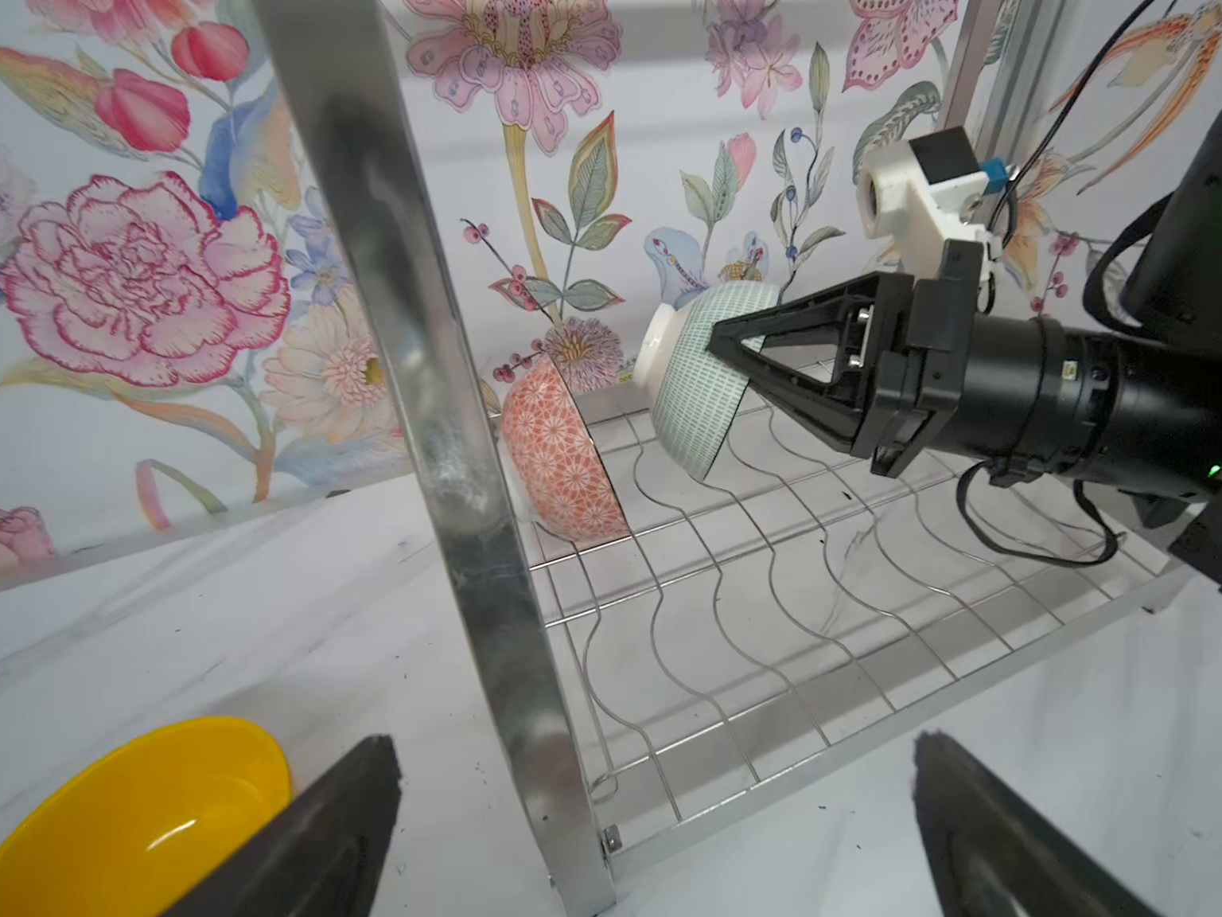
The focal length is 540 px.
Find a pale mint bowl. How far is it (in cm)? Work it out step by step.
Position in the image: (695, 388)
Edges: (664, 448), (724, 281)
Span in pixels = √((724 - 664)² + (448 - 281)²) = 177 px
True span ≈ 8.7 cm
Depth = focal length · true span / span in pixels = 540 · 8.7 / 177 = 26.5 cm
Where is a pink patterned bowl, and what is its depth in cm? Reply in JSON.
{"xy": [562, 462], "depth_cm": 28.6}
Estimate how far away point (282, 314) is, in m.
0.406
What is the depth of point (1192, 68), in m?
0.433
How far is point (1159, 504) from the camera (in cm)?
21.1
